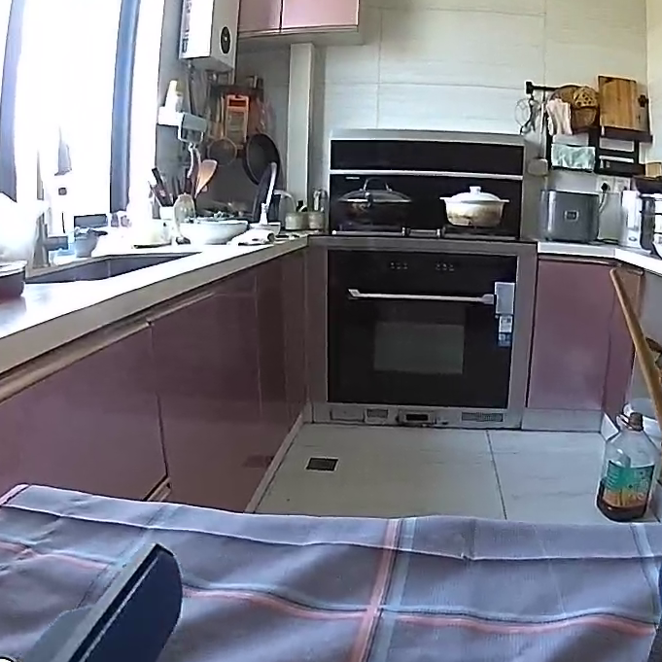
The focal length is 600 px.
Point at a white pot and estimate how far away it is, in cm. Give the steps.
Pixel: (481, 210)
Endpoints: (444, 204), (503, 208)
Size in pixels = √((503 − 444)² + (208 − 204)²) = 59 px
Real size ≈ 25.0 cm
Distance = focal length × real size ÷ size in pixels = 600 × 25.0 ÷ 59 = 254.2 cm
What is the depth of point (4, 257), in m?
1.163
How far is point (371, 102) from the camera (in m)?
2.685
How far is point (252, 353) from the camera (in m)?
1.683
